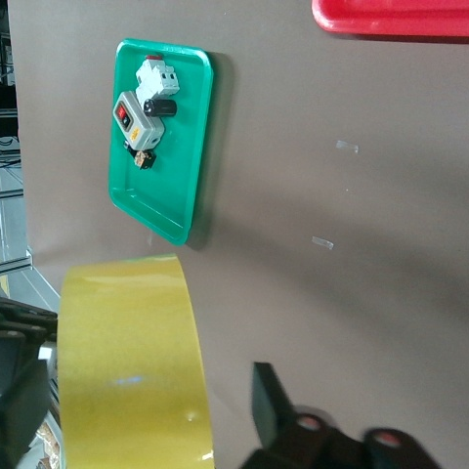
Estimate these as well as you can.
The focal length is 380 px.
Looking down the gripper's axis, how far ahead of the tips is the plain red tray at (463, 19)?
19.8 centimetres
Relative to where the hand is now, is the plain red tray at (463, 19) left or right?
right
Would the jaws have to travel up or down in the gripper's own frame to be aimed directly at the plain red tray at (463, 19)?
up
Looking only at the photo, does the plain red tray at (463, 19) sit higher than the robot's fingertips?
yes
